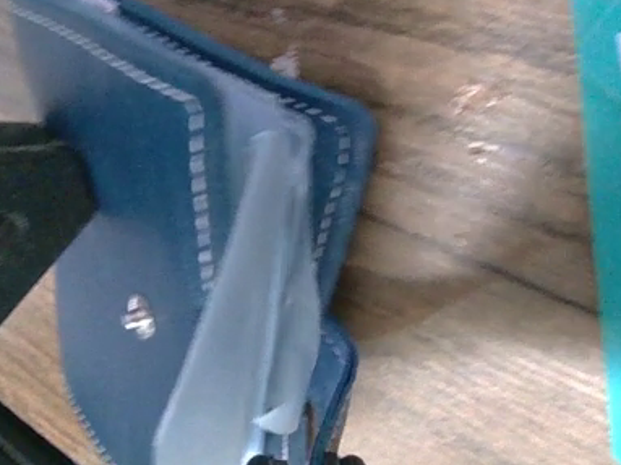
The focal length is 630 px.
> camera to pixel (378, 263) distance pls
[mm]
113 mm
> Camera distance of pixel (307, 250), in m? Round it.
0.10 m
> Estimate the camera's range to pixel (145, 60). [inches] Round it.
4 in
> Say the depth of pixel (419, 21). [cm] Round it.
9 cm
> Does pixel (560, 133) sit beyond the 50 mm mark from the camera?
yes
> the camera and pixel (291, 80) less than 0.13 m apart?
yes
